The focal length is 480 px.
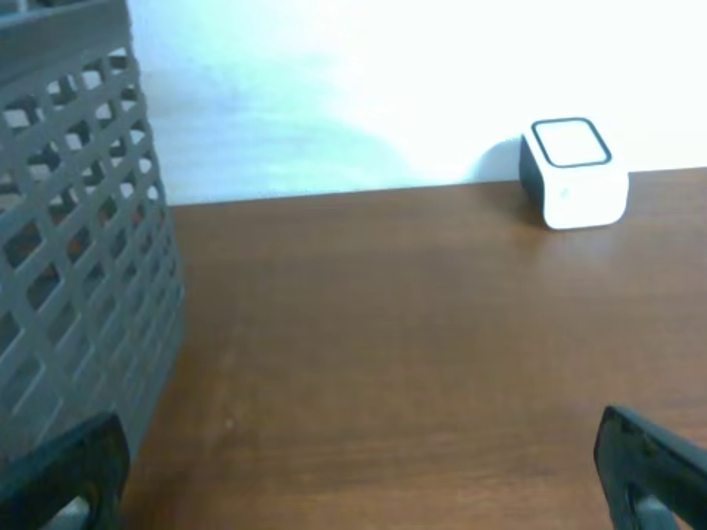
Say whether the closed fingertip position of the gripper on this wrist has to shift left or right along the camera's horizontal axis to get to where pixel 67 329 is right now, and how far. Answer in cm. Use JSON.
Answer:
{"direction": "left", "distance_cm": 14.3}

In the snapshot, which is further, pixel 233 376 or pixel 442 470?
pixel 233 376

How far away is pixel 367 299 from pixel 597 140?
1.062 feet

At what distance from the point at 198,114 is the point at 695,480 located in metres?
0.633

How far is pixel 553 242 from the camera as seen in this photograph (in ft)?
1.662

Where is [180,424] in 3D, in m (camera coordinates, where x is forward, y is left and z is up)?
(0.353, 0.127, -0.118)

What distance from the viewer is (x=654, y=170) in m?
0.624

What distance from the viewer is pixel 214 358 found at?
1.338 feet

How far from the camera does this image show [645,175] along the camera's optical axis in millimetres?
613

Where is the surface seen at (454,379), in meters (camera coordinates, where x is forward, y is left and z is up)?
(0.364, -0.077, -0.087)

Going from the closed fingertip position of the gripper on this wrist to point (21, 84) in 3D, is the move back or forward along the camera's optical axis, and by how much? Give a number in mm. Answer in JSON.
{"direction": "forward", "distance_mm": 111}

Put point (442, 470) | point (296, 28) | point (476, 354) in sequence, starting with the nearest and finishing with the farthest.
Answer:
point (442, 470) → point (476, 354) → point (296, 28)

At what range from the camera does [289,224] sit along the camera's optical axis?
0.591 metres

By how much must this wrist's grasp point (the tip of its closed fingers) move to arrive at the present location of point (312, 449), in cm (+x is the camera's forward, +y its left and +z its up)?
(23.0, 2.9, -9.2)

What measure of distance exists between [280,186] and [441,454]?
0.448m

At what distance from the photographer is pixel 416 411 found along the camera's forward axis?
342mm

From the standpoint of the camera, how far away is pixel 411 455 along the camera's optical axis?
12.35 inches

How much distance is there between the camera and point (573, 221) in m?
0.519

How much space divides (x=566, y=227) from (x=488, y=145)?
0.528 ft

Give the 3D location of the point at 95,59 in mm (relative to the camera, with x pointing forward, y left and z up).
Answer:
(267, 143, 114)

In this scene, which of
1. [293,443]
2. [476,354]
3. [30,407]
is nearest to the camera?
[30,407]

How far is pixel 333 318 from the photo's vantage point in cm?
43.7

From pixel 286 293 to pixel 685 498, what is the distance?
16.57 inches

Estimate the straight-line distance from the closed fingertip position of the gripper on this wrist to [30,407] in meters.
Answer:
0.182

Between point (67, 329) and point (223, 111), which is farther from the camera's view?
point (223, 111)

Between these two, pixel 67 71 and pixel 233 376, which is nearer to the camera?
pixel 67 71

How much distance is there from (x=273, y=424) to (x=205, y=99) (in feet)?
1.397
